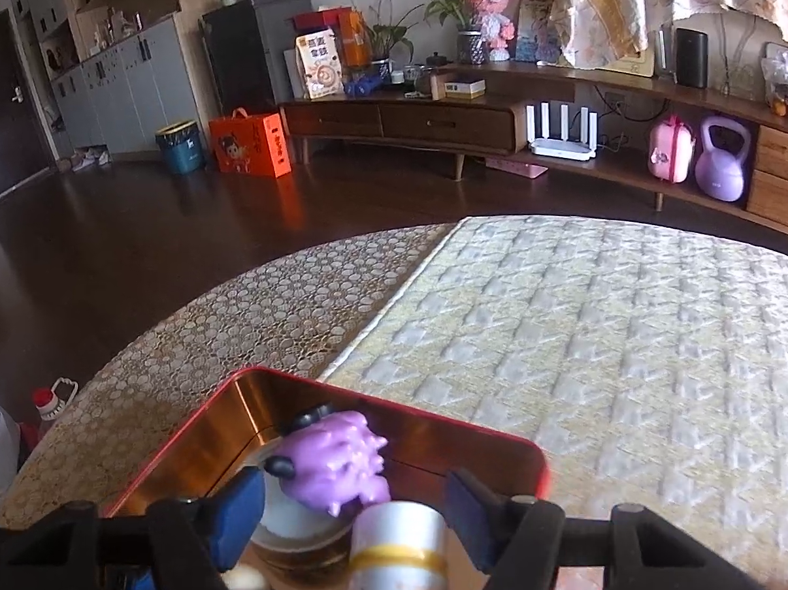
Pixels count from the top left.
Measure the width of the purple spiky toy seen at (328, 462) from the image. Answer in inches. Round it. Maybe 2 in.
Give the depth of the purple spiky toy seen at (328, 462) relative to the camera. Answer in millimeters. 207 mm, roughly.
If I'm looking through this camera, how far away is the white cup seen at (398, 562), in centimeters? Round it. Around 18 cm.
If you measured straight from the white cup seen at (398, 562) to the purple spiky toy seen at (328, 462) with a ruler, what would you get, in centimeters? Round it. Roughly 5 cm in a straight line.
